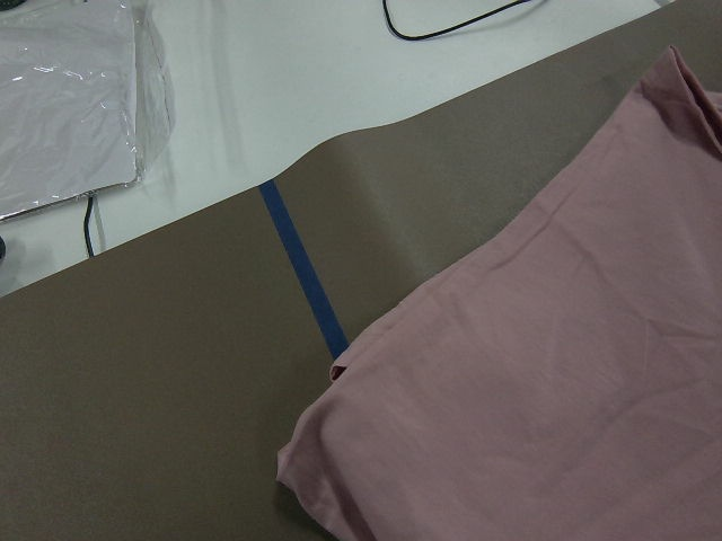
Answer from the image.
Give the depth of the spot at pixel (108, 315) relative to the camera. [inches] Answer: 11.6 inches
Not the pixel distance, the real one: how far is the spot at pixel (402, 342) from the spot at pixel (255, 507), in inches? Answer: 4.0 inches
distance camera the spot at pixel (380, 102)
[inches] Answer: 19.2 inches
From the camera, how far is the spot at pixel (255, 507), in inches? Answer: 9.2 inches
